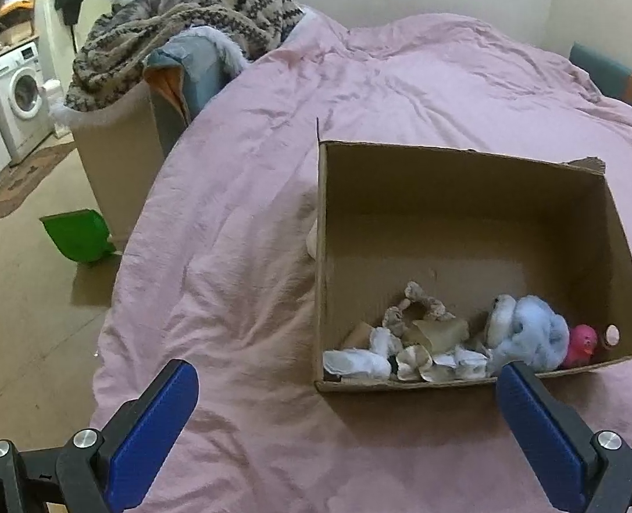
quick q: the pink bedspread located at (259,443) farther from cam than the cardboard box located at (468,211)?
no
quick q: the spot at (511,223) farther from cam than the beige knotted toy located at (418,298)?
yes
quick q: the spot at (164,31) farther from cam than the spot at (129,369)?
yes
